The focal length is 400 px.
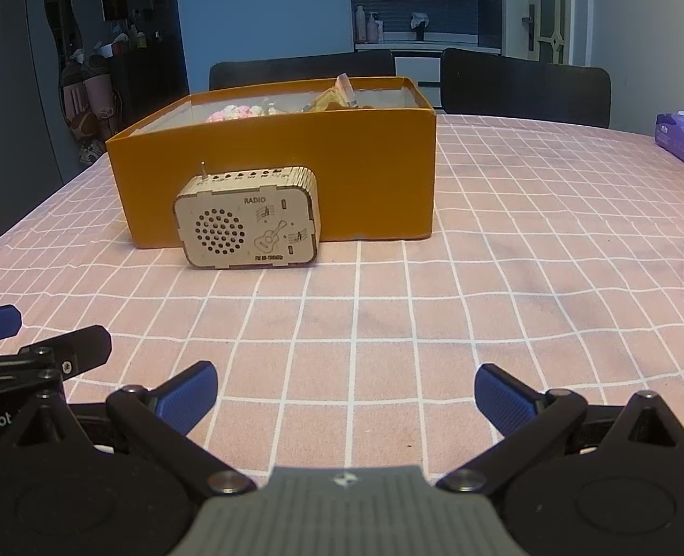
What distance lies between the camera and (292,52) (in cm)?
177.5

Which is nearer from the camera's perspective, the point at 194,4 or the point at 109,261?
the point at 109,261

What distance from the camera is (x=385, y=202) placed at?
0.331 metres

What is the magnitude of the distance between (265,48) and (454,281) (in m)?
1.929

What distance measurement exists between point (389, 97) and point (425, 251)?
241mm

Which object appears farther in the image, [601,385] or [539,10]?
[539,10]

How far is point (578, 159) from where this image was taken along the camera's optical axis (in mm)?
522

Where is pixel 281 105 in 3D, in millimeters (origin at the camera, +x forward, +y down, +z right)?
(474, -219, -78)

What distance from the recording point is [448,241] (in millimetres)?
347

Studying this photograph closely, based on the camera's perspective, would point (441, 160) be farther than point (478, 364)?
Yes

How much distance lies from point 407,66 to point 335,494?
216.8 cm

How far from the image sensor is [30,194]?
1.966 metres

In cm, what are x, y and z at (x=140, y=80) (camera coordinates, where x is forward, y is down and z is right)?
(260.6, -155.4, -160.2)

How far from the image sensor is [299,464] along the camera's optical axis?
0.611 ft

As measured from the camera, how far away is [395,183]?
320mm

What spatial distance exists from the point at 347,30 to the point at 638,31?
139.4 cm

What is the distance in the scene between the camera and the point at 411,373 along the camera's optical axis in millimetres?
230

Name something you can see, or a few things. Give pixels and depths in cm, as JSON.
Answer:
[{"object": "wooden toy radio", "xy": [250, 226], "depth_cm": 30.5}]
